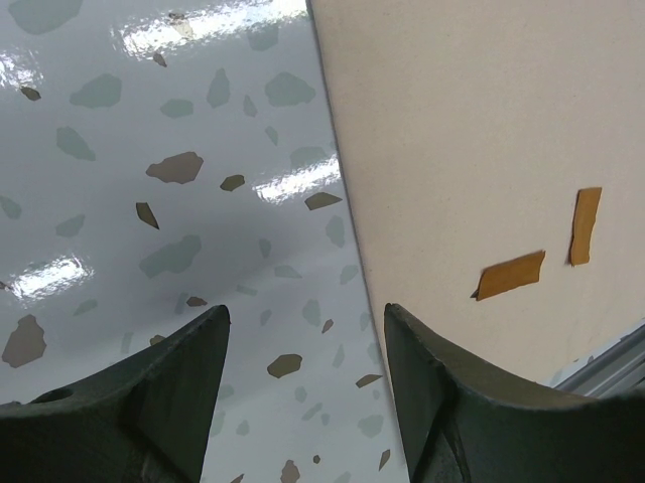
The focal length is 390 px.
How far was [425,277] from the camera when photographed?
0.227 meters

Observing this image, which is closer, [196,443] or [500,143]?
[196,443]

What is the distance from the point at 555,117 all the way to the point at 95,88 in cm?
23.4

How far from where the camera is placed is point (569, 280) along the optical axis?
0.292m

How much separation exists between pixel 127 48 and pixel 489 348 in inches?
10.69

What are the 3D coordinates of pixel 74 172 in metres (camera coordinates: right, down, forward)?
(-0.091, -0.026, 0.138)

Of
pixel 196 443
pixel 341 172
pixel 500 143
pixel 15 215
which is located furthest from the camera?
pixel 500 143

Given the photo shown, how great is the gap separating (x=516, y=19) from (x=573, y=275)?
19.0cm

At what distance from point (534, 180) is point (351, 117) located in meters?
0.133

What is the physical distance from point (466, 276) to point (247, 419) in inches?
5.93

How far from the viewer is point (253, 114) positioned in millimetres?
158

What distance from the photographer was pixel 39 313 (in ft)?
0.486

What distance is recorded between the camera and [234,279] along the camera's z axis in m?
0.178

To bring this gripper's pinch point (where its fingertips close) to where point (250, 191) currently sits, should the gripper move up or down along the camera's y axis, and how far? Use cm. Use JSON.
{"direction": "up", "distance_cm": 4.7}

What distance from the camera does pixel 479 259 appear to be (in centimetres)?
24.0

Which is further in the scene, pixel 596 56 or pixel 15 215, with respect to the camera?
pixel 596 56

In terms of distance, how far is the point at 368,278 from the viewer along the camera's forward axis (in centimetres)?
21.0

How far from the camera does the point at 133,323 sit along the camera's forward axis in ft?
0.541

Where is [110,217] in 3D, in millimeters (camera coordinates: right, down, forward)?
(-83, -10, 148)

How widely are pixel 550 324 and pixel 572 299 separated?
27 millimetres

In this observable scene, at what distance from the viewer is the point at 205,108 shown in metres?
0.150

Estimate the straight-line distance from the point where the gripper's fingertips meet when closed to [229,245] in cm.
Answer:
4.9

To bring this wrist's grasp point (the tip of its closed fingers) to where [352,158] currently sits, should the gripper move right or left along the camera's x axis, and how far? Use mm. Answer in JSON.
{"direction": "right", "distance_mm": 19}

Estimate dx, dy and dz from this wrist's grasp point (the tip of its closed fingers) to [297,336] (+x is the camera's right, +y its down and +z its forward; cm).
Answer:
(-0.8, 2.3, 5.6)

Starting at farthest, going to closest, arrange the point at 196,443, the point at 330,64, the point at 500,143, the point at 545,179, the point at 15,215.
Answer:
1. the point at 545,179
2. the point at 500,143
3. the point at 330,64
4. the point at 15,215
5. the point at 196,443

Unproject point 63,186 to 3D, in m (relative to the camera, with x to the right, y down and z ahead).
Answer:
(-0.094, -0.021, 0.138)
